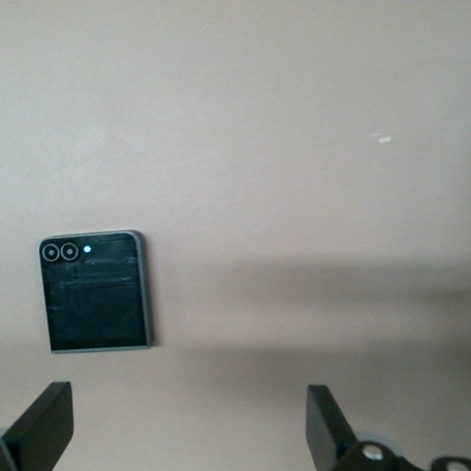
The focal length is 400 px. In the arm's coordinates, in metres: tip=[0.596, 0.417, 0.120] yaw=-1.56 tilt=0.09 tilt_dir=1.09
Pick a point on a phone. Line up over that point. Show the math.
Phone: at (96, 271)
Where the gripper would land: (217, 319)
Error right in the picture: about -0.084 m
Error up in the picture: about 0.037 m
Picture right, in the arm's axes = (cos(yaw), sin(yaw)) = (cos(-1.56), sin(-1.56)) = (0.011, -1.000)
Picture up, in the arm's axes = (-sin(yaw), cos(yaw)) = (1.000, 0.011)
Move = error right * picture right + error up * picture up = -0.084 * (0.011, -1.000) + 0.037 * (1.000, 0.011) = (0.036, 0.084) m
Goal = tip + move = (0.596, 0.417) + (0.036, 0.084) = (0.632, 0.501) m
Distance to move = sqrt(0.036^2 + 0.084^2) = 0.091 m
Lined up already (within 0.02 m)? 0.091 >= 0.02, so no
